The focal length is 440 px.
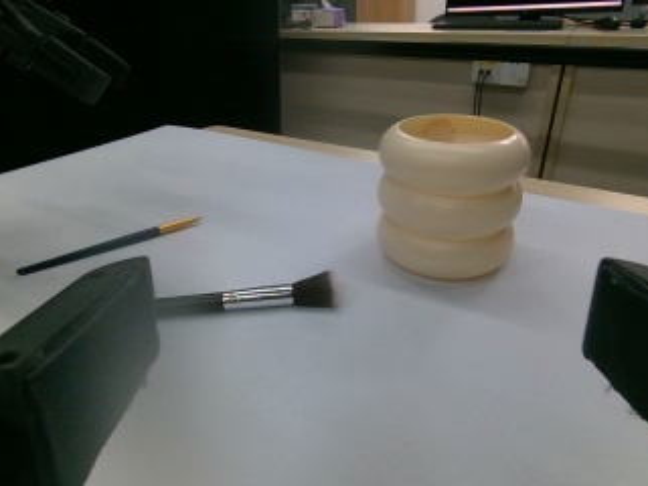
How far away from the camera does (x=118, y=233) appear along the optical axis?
39.5 cm

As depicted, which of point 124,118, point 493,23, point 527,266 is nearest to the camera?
point 527,266

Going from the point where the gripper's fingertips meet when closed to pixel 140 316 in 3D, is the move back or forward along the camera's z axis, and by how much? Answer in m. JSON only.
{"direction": "back", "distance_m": 0.033}

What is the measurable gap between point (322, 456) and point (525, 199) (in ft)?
1.125

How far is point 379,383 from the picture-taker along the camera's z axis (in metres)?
0.235

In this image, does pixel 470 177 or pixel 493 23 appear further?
pixel 493 23

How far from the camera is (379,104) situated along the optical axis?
5.451 feet

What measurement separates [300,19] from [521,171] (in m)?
1.938

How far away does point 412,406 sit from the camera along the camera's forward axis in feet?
0.725

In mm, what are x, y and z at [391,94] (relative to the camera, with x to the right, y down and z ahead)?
(252, -552, 1622)

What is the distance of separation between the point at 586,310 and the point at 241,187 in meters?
0.347

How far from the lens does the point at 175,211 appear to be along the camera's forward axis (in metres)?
0.435

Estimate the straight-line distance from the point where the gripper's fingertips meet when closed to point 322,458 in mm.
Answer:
125

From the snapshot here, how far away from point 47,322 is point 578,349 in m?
0.270

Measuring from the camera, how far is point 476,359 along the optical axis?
248 millimetres

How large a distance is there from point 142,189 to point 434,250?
337 millimetres

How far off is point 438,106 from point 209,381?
4.935ft

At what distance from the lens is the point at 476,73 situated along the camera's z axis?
1434mm

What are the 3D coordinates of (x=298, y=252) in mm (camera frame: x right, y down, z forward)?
(-20, 7, 360)

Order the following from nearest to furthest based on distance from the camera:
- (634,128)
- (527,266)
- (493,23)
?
1. (527,266)
2. (634,128)
3. (493,23)

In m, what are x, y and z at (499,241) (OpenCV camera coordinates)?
(0.123, -0.001, 0.306)

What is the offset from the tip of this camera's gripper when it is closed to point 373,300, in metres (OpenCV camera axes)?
(0.024, 0.033, 0.187)

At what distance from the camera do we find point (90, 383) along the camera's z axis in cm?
6.4

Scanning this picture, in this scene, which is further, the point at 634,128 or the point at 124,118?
the point at 634,128

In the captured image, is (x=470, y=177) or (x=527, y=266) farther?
(x=527, y=266)

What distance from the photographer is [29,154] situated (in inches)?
36.83

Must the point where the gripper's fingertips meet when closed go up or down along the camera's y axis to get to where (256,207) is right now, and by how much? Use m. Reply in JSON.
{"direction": "up", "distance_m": 0.041}
